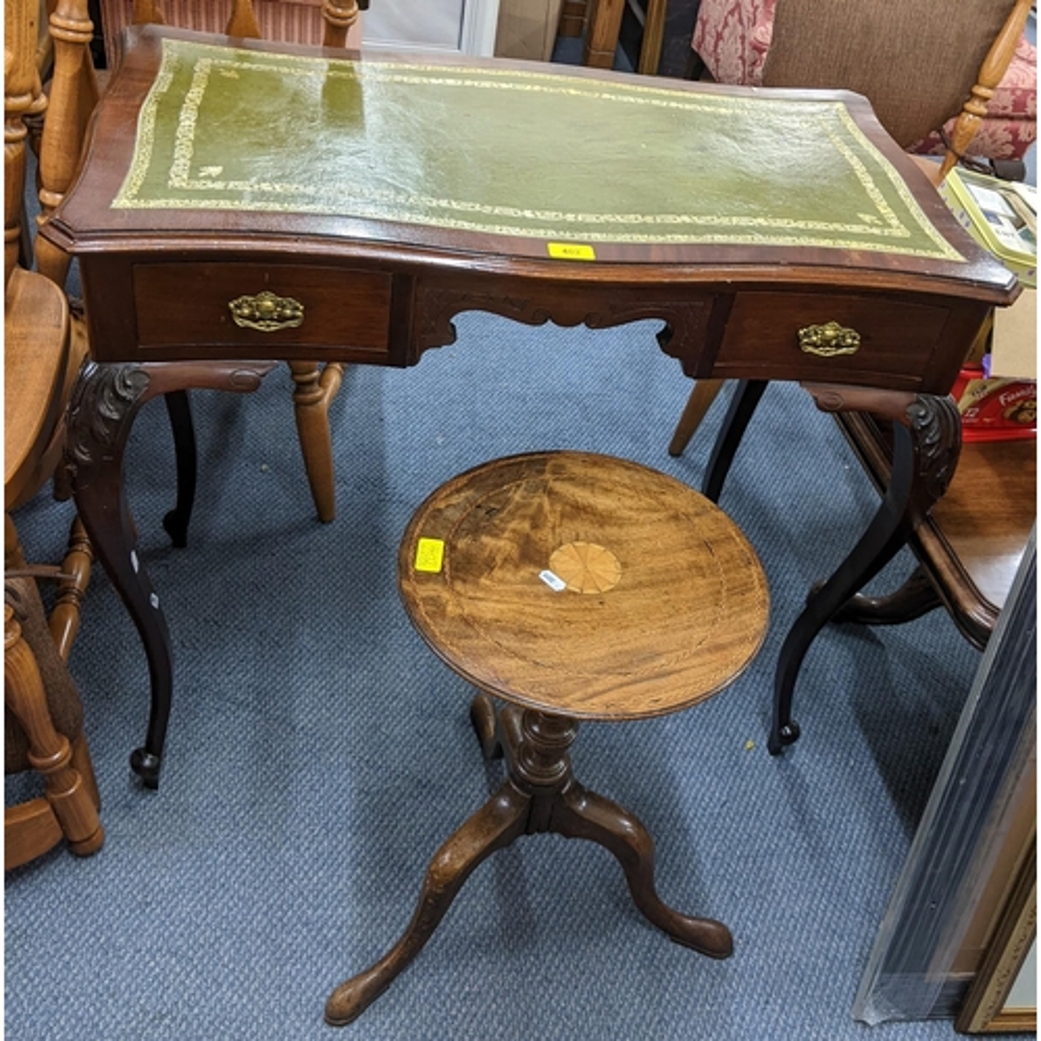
The real width of the mahogany writing desk is roughly 0.84 m.
The wooden stool is roughly 0.29 m across.
End to end, the wooden stool spans about 0.53 m.
The depth at the wooden stool is 1.45 m.
